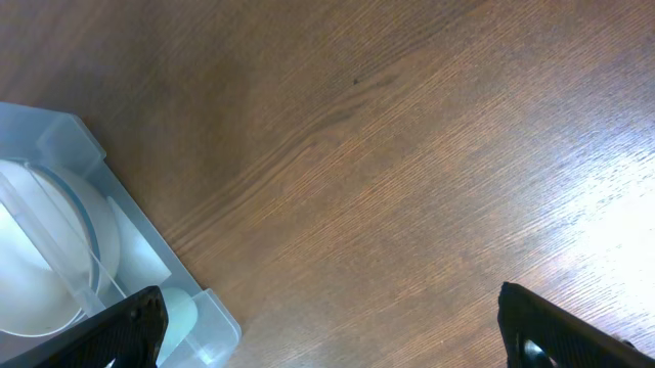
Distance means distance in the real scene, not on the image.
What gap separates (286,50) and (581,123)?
0.28m

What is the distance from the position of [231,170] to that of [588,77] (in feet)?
1.12

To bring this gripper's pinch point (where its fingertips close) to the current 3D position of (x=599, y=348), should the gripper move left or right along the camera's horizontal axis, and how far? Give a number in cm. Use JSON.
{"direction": "right", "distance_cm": 5.1}

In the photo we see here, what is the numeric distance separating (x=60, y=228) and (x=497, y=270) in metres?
0.41

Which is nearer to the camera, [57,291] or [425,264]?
[425,264]

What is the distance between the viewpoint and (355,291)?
35.2 cm

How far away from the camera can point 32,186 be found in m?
0.30

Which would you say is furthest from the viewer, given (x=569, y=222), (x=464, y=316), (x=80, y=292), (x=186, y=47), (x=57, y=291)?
(x=57, y=291)

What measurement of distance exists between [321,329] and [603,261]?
10.94 inches

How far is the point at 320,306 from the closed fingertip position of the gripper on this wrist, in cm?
28.8

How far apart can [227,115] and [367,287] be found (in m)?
0.24

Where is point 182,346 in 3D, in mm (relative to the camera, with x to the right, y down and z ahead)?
(-179, 206, 416)

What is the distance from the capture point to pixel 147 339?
8.7 cm

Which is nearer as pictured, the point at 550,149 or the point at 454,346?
the point at 550,149

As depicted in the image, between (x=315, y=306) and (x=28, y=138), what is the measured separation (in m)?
0.41

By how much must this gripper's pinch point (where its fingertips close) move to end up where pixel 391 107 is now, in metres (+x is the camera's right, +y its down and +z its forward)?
(0.064, -0.106, 0.220)

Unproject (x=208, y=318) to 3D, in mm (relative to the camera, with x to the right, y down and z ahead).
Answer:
(-140, 164, 398)

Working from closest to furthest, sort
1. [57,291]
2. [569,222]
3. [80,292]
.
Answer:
[80,292], [569,222], [57,291]

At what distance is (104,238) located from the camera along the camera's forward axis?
1.205ft

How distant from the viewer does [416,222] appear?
32.6 centimetres

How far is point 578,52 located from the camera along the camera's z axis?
27.3 centimetres

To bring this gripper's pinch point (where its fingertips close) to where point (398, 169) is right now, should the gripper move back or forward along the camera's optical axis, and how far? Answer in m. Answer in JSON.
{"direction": "forward", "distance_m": 0.227}

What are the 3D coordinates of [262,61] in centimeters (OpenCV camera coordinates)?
(-6.3, -12.4, 33.8)

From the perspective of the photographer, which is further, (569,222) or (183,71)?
(183,71)

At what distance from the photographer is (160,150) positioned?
0.38 metres

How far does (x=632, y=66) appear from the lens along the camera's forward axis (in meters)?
0.27

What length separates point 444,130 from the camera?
307 millimetres
